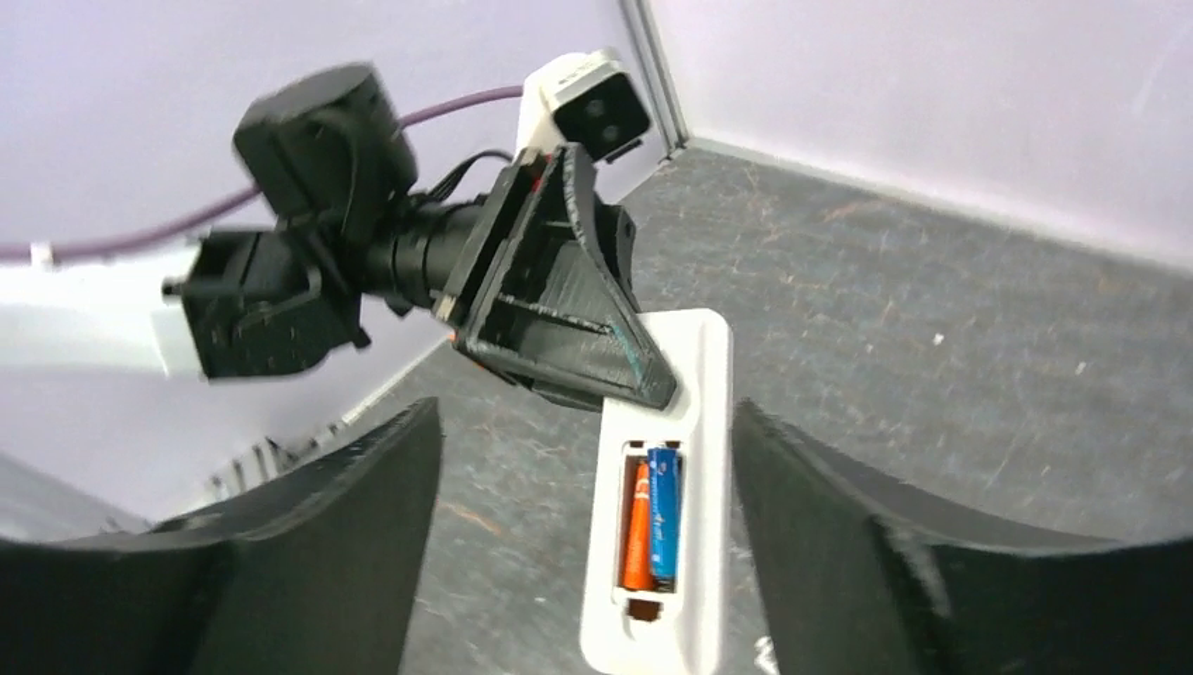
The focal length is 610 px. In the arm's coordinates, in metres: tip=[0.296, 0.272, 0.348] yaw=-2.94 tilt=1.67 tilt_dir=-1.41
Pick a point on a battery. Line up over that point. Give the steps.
Battery: pixel (660, 456)
Going straight down, the gripper lands at: (678, 546)
Error right in the picture ~ 0.001 m
Error up in the picture ~ 0.027 m
Picture right, in the arm's axes = (cos(yaw), sin(yaw)) = (cos(-2.94), sin(-2.94)) = (-0.980, -0.200)
Picture up, in the arm's axes = (-sin(yaw), cos(yaw)) = (0.200, -0.980)
Move = error right * picture right + error up * picture up = 0.001 * (-0.980, -0.200) + 0.027 * (0.200, -0.980) = (0.004, -0.027) m
Goal = tip + move = (0.296, 0.272) + (0.004, -0.027) = (0.300, 0.245) m
Length of the move = sqrt(0.004**2 + (-0.027)**2) = 0.027 m
Lined up to begin with (within 0.02 m)? 0.027 >= 0.02, so no
